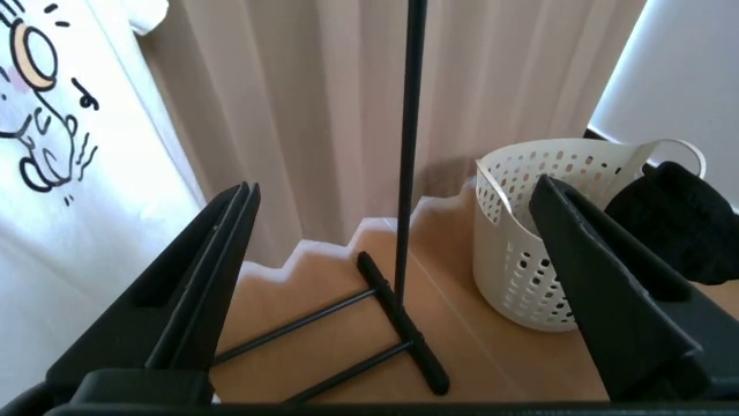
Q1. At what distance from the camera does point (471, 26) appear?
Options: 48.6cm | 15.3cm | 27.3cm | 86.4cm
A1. 86.4cm

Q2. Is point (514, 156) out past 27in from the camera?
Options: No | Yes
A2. Yes

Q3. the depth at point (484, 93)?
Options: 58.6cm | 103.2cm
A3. 103.2cm

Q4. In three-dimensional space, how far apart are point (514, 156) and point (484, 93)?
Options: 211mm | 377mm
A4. 211mm

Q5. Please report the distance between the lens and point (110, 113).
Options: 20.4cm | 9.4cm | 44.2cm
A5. 44.2cm

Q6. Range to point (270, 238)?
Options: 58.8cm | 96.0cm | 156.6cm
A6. 96.0cm

